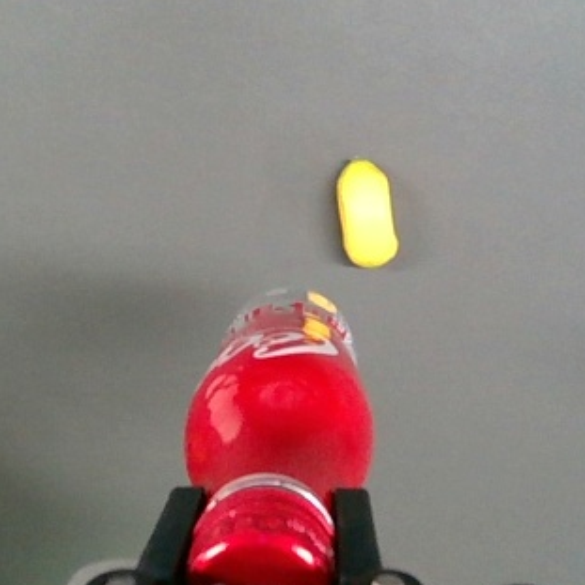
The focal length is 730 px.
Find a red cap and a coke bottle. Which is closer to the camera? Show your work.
Red cap: at (262, 557), depth ≈ 12.0 cm
Coke bottle: at (279, 431), depth ≈ 16.9 cm
Depths: 12.0 < 16.9
Answer: red cap
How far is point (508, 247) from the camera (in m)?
0.618
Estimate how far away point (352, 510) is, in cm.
13.6
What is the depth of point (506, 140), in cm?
59.3
